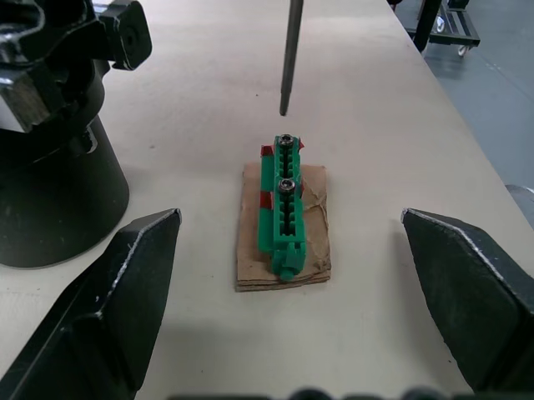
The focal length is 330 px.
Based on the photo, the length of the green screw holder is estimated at 0.044 meters.
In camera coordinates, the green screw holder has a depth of 0.089 meters.
